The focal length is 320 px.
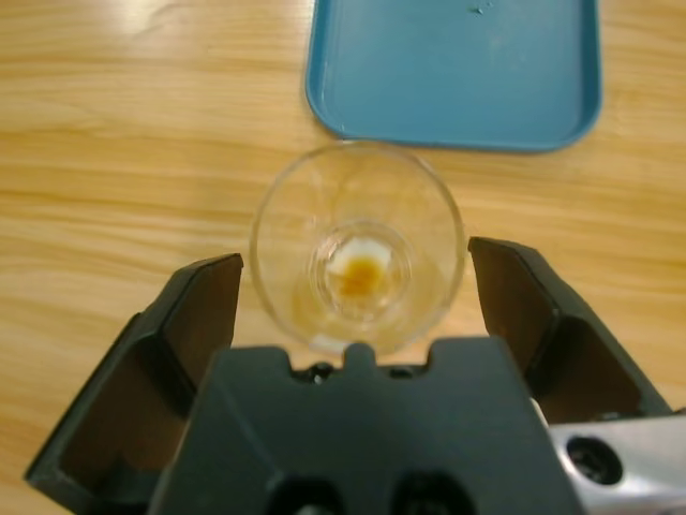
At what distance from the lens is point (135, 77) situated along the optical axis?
209 millimetres

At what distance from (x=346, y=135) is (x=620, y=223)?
6.51 inches

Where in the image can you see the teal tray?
(457, 71)

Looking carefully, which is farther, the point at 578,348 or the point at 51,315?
the point at 51,315

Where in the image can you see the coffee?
(361, 274)

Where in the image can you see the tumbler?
(357, 247)

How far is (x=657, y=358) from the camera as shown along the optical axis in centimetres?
17.0

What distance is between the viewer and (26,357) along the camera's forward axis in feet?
0.633

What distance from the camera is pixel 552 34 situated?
0.633 ft

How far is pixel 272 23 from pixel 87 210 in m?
0.170

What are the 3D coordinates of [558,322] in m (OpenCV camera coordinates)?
(0.049, 0.010, 0.075)

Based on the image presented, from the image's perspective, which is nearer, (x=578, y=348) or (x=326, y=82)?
(x=578, y=348)

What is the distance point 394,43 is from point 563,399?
21.6 centimetres

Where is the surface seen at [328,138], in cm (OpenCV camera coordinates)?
(-1.3, -8.6, 19.6)

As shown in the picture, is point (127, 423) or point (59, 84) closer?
point (127, 423)

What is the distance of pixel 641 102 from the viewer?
187 millimetres

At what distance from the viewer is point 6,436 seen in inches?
7.41

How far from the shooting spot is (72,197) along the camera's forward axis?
20.3 cm

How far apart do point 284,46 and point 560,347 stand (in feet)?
0.751

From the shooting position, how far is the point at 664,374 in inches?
6.65
